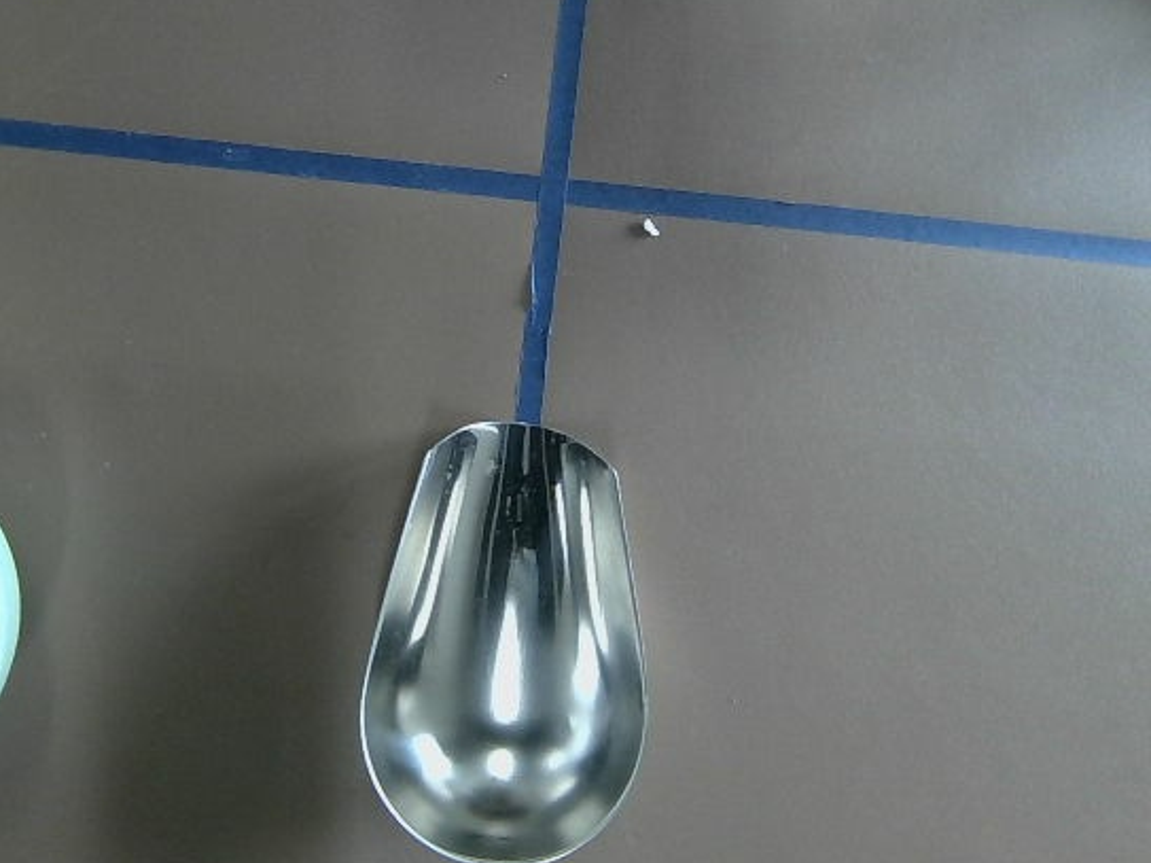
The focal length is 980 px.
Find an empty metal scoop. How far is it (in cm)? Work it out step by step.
Position in the image: (507, 675)
Endpoints: (381, 617), (643, 677)
Span in the image = √((643 − 381)² + (677 − 617)²) = 269 px
Physical span ≈ 9.9 cm
Distance = focal length × physical span / span in the image = 980 × 9.9 / 269 = 36.1 cm
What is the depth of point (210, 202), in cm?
37.4
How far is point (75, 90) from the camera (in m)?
0.374
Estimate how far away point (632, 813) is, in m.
0.373
